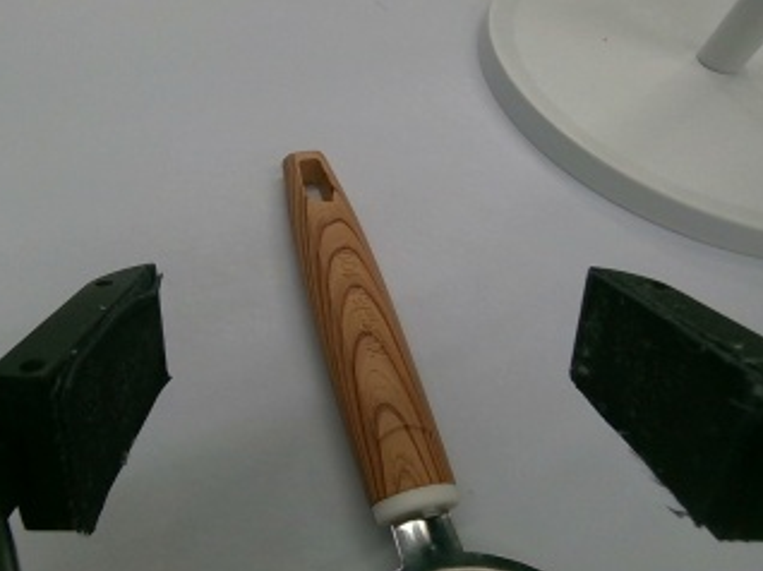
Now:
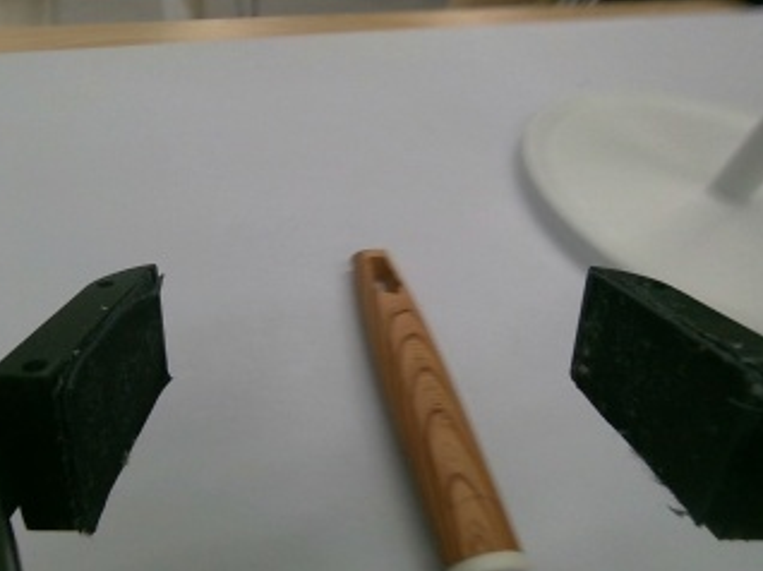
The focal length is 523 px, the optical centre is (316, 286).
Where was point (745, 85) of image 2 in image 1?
out of view
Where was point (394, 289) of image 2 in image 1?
[328, 196]
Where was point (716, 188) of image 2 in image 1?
[703, 57]
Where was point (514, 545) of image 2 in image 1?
[447, 478]
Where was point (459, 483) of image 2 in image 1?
[386, 414]
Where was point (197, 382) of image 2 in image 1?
hidden
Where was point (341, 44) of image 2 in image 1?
out of view
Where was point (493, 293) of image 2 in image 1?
[444, 195]
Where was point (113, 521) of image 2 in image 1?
hidden
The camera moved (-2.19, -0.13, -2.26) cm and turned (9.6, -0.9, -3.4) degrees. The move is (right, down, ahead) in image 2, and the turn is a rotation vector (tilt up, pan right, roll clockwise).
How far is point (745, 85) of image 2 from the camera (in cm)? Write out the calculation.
Match in image 1: out of view, so can't triangulate
Depth by eye ≈ 39.1 cm
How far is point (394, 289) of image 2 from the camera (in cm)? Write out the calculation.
Match in image 1: (328, 196)
Lens distortion: small
Without the rotation = (328, 196) rotated by (-9.6, 0.9, 3.4) degrees = (339, 286)
Shift in x = 339 - 394 = -55 px
Pixels from centre = 339 - 316 = 23 px
Depth = (focal length * move right - pixels from centre * move ahead) / shift = (523 * (-2.19) - 23 * (-2.26)) / (-55) = (-1145.37 - (-51.98)) / (-55) = -1093.39 / (-55) = 19.9 cm
